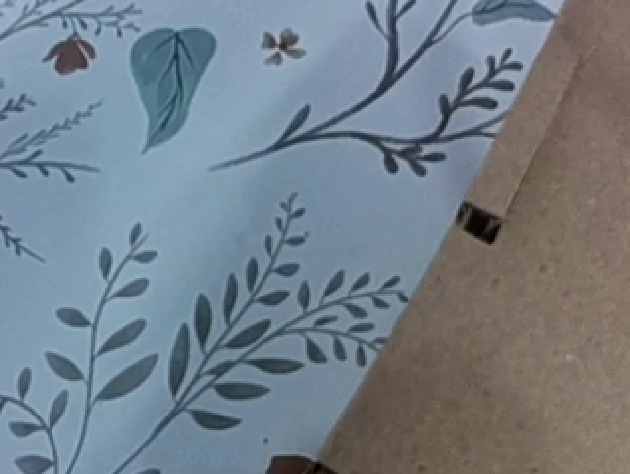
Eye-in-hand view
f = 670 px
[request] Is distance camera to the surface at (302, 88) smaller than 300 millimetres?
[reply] Yes.
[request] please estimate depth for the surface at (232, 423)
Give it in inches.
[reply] 5
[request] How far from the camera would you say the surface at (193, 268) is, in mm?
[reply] 129
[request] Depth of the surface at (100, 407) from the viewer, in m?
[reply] 0.12
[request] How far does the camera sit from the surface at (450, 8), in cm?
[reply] 16
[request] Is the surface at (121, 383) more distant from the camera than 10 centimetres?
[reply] Yes.
